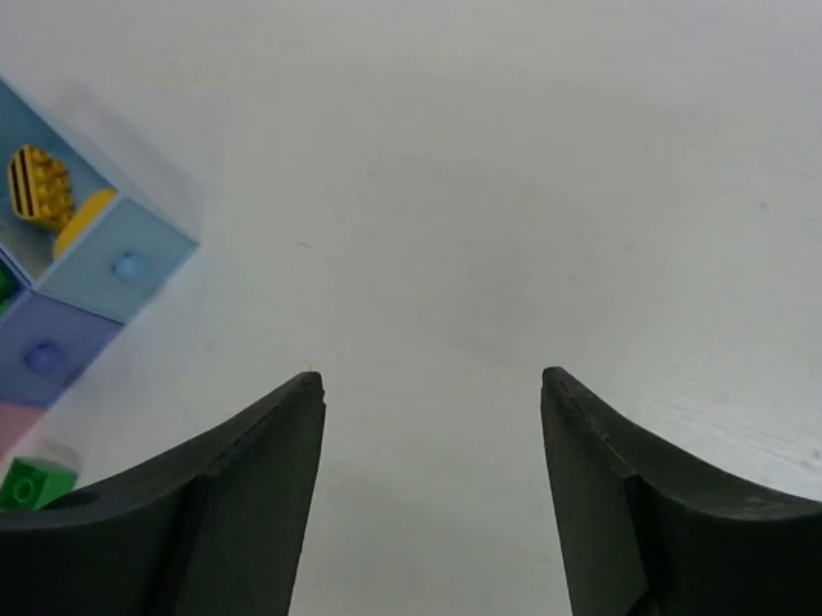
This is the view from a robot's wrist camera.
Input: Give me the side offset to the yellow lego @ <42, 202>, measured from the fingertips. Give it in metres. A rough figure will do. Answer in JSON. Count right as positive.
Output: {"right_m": -0.27}
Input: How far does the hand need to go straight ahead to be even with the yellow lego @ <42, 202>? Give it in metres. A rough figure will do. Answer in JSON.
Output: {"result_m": 0.24}
